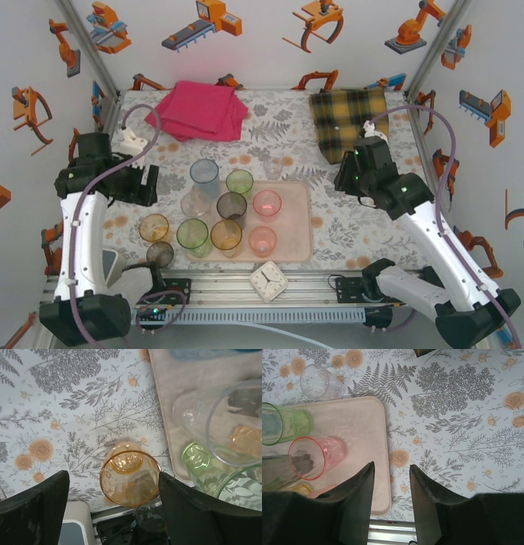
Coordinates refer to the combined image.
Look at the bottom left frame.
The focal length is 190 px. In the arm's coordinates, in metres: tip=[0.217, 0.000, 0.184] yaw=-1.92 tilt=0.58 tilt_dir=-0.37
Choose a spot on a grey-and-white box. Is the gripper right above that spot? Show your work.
Grey-and-white box: at (73, 527)
Spot straight below the gripper: (113, 433)
Gap right in the picture ≈ -0.068 m
Gap up in the picture ≈ -0.144 m
Picture right, in the arm's axes = (cos(yaw), sin(yaw)) = (cos(-1.92), sin(-1.92)) = (-0.342, -0.940)
Picture up, in the arm's axes = (-sin(yaw), cos(yaw)) = (0.940, -0.342)
Move = gap right × picture right + gap up × picture up = -0.068 × (-0.342, -0.940) + (-0.144) × (0.940, -0.342) = (-0.112, 0.113) m
Target = tip + move = (0.217, 0.000) + (-0.112, 0.113) = (0.105, 0.113) m
Length of the move = √((-0.112)² + 0.113²) = 0.159 m
Lined up (within 0.02 m)? 0.159 ≥ 0.02, so no
